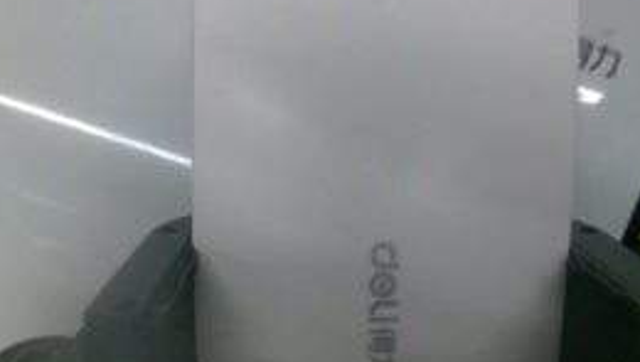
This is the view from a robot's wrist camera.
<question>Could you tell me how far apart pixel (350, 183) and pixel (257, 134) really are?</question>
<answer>roughly 1.6 cm</answer>
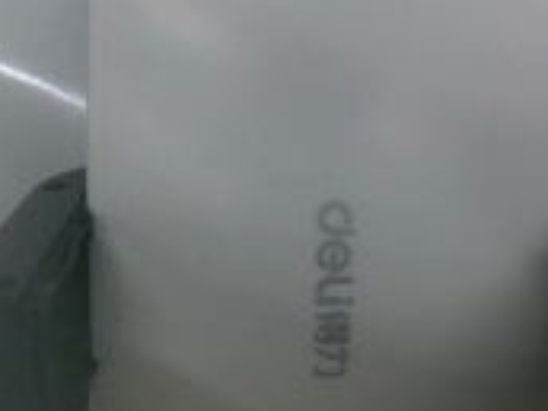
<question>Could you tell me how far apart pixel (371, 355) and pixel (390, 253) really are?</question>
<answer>roughly 1.3 cm</answer>
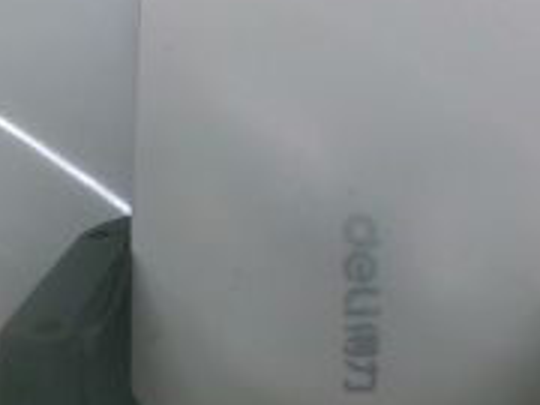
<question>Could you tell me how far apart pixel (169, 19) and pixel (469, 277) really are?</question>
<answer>roughly 5.0 cm</answer>
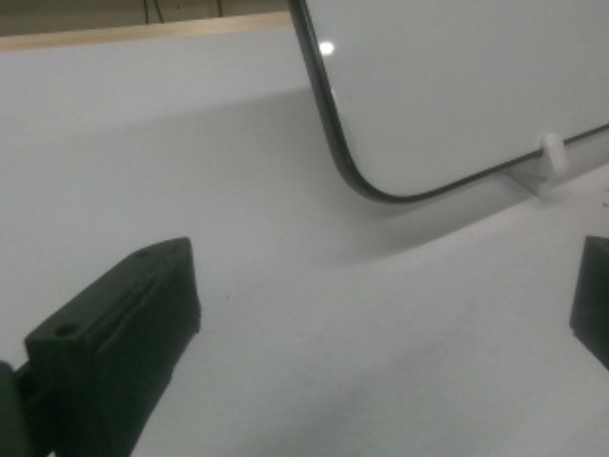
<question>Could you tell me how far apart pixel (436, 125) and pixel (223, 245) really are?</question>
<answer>roughly 12.1 cm</answer>
